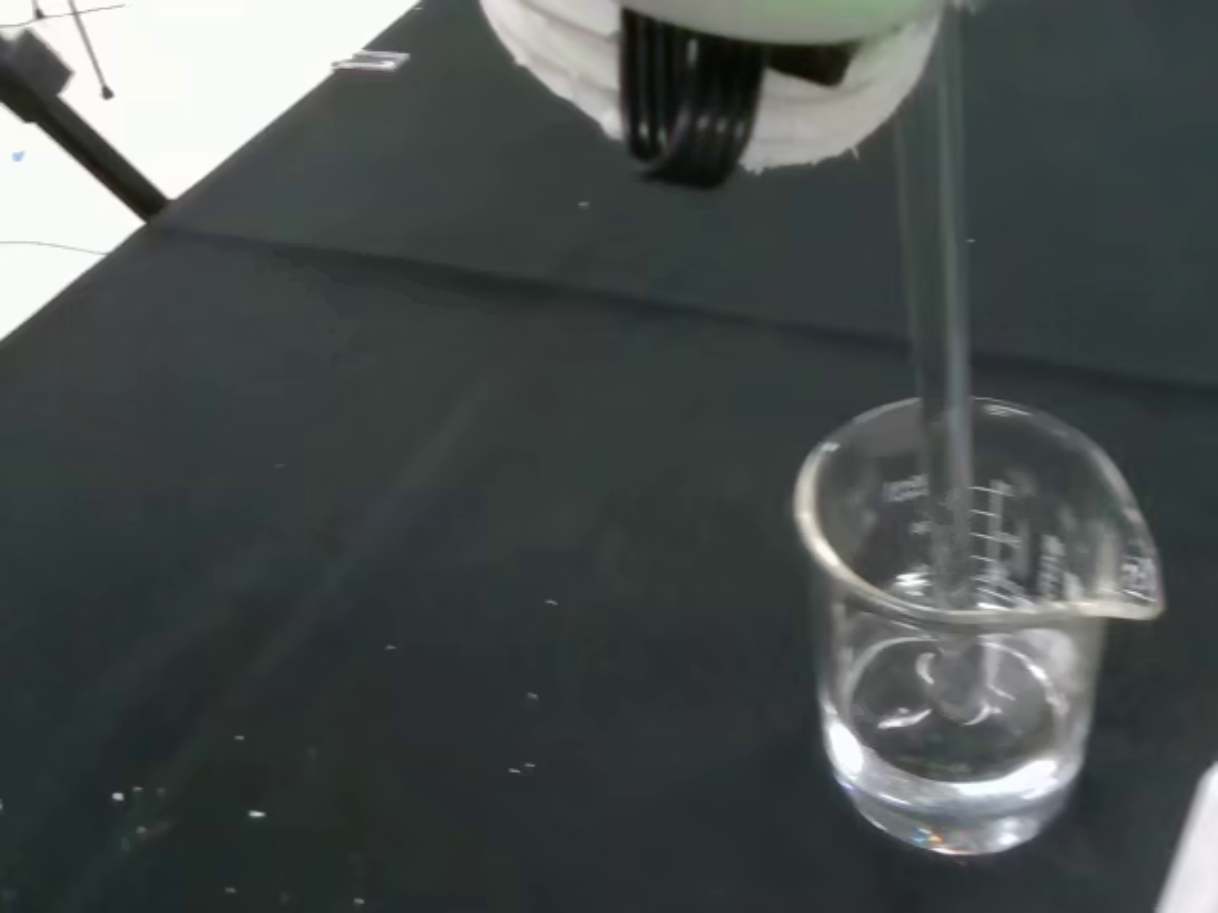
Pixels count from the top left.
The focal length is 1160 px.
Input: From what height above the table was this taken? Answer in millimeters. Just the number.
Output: 287
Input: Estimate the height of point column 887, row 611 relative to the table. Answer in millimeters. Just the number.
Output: 96
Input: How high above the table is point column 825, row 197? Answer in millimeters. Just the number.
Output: 0
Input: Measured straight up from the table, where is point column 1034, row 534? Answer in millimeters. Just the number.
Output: 65
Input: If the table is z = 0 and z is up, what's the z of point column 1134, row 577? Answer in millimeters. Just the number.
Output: 91
